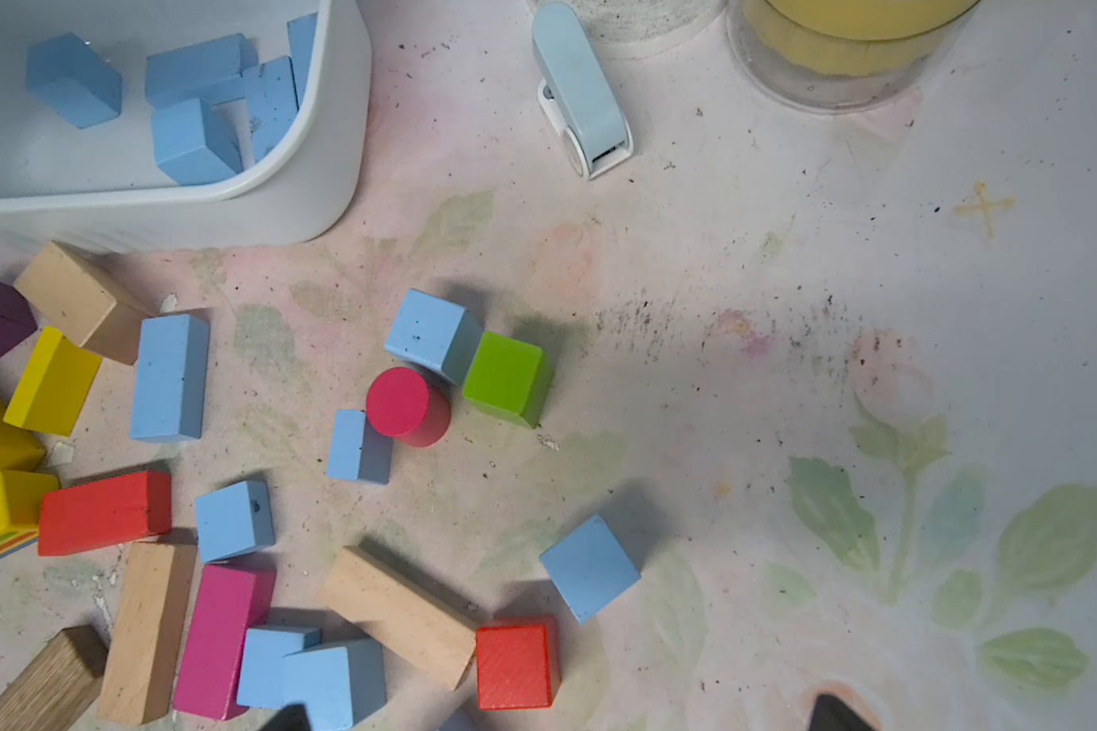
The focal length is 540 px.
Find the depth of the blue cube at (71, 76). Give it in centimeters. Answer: 30.4 centimeters.
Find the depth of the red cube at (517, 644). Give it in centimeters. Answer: 21.4 centimeters.
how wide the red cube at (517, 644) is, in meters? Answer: 0.033 meters.
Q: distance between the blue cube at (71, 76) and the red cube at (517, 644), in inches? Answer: 15.0 inches.
